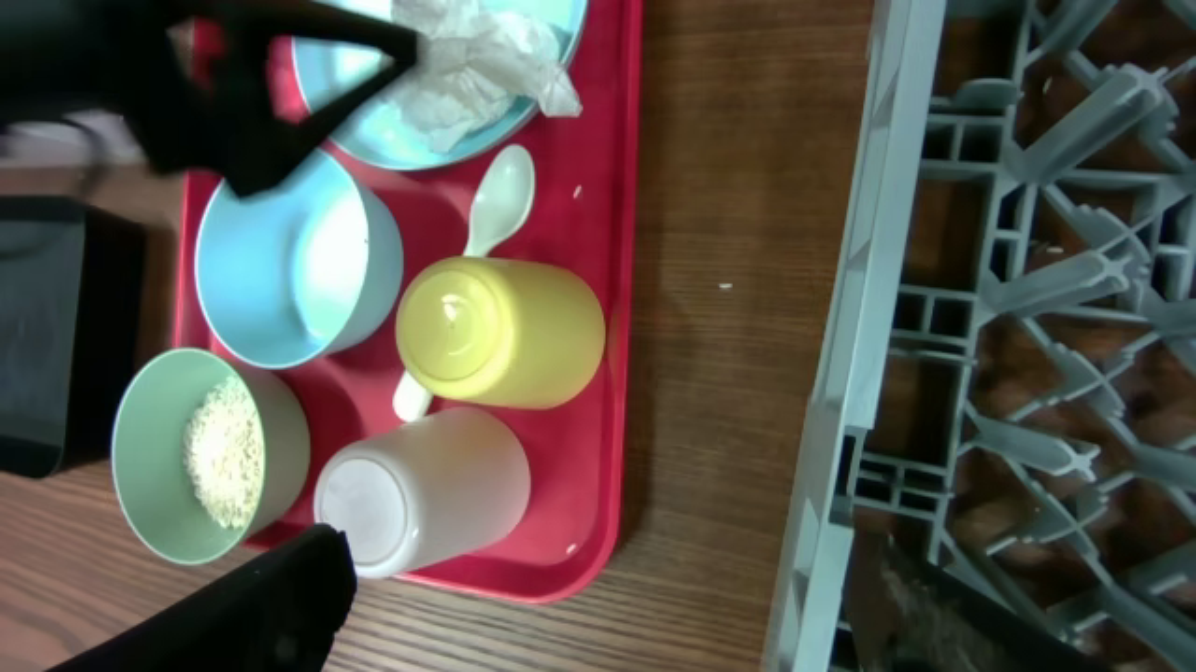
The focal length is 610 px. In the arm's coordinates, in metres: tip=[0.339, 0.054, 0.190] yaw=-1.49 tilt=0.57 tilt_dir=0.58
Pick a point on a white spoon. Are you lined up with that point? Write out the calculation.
White spoon: at (499, 208)
Spot straight below the gripper: (719, 434)
Gap right in the picture: about -0.108 m
Gap up in the picture: about 0.113 m
Picture right, in the arm's axes = (cos(yaw), sin(yaw)) = (cos(-1.49), sin(-1.49)) = (0.081, -0.997)
Picture up, in the arm's axes = (-sin(yaw), cos(yaw)) = (0.997, 0.081)
Move = gap right * picture right + gap up * picture up = -0.108 * (0.081, -0.997) + 0.113 * (0.997, 0.081) = (0.104, 0.117) m
Target = tip + move = (0.339, 0.054) + (0.104, 0.117) = (0.443, 0.171) m
Distance to move = sqrt(0.104^2 + 0.117^2) = 0.157 m
Lined up (within 0.02 m)? 0.157 >= 0.02, so no
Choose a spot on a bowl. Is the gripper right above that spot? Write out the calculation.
Bowl: at (172, 523)
Spot straight below the gripper: (719, 434)
Gap right in the picture: about -0.316 m
Gap up in the picture: about -0.062 m
Picture right, in the arm's axes = (cos(yaw), sin(yaw)) = (cos(-1.49), sin(-1.49)) = (0.081, -0.997)
Picture up, in the arm's axes = (-sin(yaw), cos(yaw)) = (0.997, 0.081)
Move = gap right * picture right + gap up * picture up = -0.316 * (0.081, -0.997) + (-0.062) * (0.997, 0.081) = (-0.087, 0.310) m
Target = tip + move = (0.339, 0.054) + (-0.087, 0.310) = (0.252, 0.364) m
Distance to move = sqrt((-0.087)^2 + 0.310^2) = 0.322 m
Lined up (within 0.02 m)? 0.322 >= 0.02, so no
